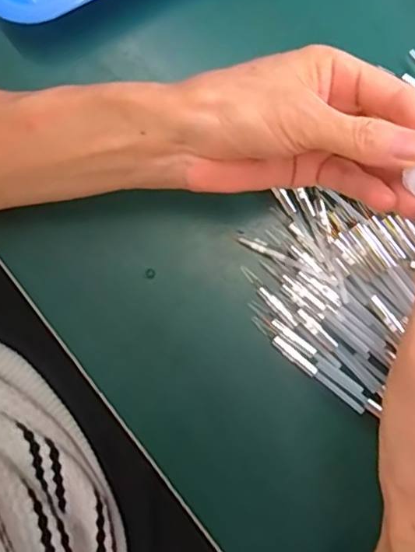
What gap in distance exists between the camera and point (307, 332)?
32.7cm

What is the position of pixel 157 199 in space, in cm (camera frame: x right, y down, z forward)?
(-2.8, -4.6, 34.1)

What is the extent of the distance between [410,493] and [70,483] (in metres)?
0.272

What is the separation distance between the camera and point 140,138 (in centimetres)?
26.0

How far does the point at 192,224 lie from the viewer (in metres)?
0.340

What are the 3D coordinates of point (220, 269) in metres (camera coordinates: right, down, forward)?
(0.008, -0.006, 0.337)

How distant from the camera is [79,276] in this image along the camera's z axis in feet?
1.122

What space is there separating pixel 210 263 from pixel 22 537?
188 mm

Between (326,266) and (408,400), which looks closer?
(408,400)

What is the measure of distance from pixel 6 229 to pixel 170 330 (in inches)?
4.21

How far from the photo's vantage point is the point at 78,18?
341mm

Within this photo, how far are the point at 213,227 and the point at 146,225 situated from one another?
0.126ft

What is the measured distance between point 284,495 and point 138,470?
0.592 feet

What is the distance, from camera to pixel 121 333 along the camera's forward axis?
1.119 feet

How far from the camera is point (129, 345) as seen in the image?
1.118ft

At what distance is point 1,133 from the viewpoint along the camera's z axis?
0.281 metres

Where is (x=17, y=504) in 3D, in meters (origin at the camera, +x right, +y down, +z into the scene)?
(-0.106, 0.125, 0.377)

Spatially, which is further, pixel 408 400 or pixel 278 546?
pixel 278 546

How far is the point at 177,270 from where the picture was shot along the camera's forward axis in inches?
13.42

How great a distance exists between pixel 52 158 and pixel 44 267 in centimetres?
8.0
